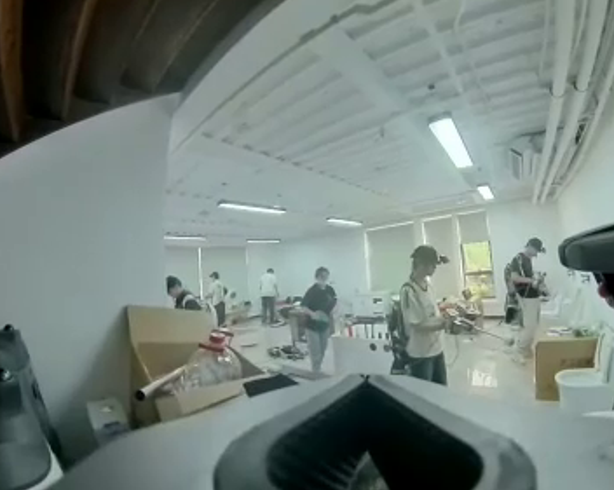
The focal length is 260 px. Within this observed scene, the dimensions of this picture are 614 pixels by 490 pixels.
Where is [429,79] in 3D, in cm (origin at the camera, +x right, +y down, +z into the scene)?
(84.5, -122.2, 157.9)

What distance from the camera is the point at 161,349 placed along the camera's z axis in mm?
1310

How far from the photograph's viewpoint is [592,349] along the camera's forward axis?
4.536ft

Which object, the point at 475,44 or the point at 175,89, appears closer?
the point at 475,44

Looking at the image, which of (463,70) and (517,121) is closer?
(463,70)

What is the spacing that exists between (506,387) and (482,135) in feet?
9.15

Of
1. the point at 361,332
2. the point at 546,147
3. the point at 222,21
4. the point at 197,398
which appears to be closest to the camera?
the point at 197,398

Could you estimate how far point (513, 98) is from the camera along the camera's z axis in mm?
1600

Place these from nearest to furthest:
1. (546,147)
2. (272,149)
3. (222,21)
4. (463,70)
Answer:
(222,21), (463,70), (546,147), (272,149)

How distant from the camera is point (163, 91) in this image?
1484 millimetres

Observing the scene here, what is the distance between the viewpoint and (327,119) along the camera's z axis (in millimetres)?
2184

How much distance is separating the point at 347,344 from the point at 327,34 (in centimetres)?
326.1

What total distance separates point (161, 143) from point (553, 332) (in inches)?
145.68

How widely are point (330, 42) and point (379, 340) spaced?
300.4 cm

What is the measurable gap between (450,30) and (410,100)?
74.2 centimetres

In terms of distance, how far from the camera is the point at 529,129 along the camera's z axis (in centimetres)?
202.2

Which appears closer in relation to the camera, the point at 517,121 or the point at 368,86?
the point at 368,86

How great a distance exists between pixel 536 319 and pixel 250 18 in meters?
4.25

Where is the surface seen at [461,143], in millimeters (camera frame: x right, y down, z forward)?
(1251, -859, 1853)

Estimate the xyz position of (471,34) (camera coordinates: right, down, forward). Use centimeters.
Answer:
(91.4, -128.0, 110.8)

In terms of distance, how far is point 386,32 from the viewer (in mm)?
1229

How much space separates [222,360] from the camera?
1.08 m

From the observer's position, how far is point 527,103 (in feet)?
5.33
